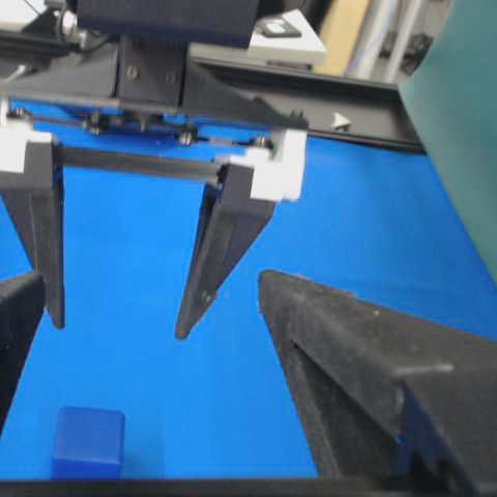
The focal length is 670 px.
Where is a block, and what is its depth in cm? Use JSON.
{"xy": [88, 434], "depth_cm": 38.5}
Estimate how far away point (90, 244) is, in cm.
59.4
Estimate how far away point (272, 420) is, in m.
0.481
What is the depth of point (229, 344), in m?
0.530
